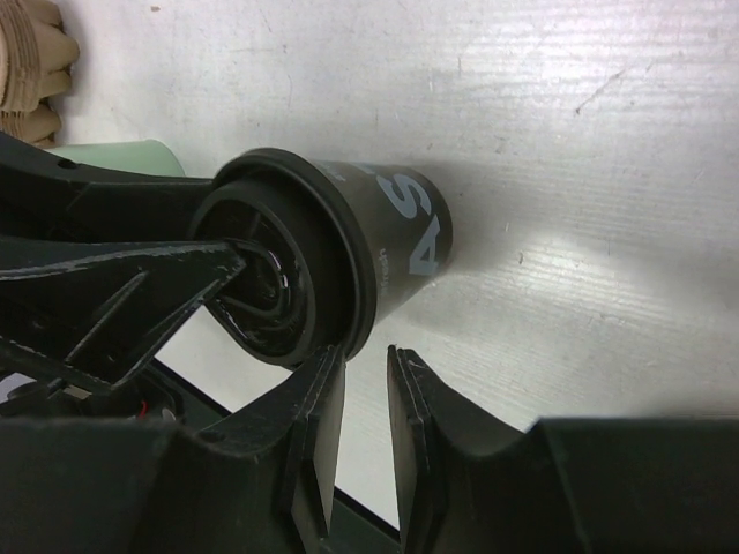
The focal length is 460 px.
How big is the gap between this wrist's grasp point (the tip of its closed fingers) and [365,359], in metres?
0.15

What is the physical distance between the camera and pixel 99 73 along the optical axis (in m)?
0.42

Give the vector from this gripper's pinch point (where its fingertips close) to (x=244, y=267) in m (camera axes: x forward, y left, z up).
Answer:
(0.024, 0.044, 0.022)

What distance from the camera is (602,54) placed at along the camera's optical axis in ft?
0.56

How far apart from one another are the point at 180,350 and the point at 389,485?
0.27 metres

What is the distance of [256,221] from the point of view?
16.1 cm

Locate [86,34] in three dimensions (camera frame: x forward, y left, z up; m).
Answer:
(0.413, 0.258, 0.222)

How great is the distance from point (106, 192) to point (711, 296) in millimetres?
243

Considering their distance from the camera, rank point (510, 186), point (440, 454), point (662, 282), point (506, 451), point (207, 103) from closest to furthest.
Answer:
point (506, 451) → point (440, 454) → point (662, 282) → point (510, 186) → point (207, 103)

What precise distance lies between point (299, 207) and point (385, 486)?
245 millimetres

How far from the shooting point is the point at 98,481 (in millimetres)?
31

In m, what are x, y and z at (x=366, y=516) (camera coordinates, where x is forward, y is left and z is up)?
(0.347, 0.000, -0.185)

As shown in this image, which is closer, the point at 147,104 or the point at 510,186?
the point at 510,186

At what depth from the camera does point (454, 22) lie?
7.96 inches

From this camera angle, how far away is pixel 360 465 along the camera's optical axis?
332 millimetres

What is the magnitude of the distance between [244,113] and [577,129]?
21.5 cm

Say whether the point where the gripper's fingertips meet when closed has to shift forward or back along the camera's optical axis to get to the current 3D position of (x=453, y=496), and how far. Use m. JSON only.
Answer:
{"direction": "back", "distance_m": 0.097}

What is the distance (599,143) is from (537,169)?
2.6cm

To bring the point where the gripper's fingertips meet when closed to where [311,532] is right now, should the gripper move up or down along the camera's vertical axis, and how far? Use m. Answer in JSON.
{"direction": "down", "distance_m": 0.032}

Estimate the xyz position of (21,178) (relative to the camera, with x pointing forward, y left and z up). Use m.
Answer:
(0.182, 0.140, 0.039)

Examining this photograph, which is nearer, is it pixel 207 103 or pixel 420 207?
pixel 420 207

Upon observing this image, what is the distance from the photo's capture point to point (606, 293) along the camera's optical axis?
19.2 cm

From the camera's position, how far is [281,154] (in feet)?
0.52

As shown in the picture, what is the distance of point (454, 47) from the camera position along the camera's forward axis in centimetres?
20.5

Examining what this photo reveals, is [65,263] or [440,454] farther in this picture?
[65,263]

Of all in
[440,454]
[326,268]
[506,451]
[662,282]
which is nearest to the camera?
[506,451]

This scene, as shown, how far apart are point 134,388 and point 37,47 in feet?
1.18
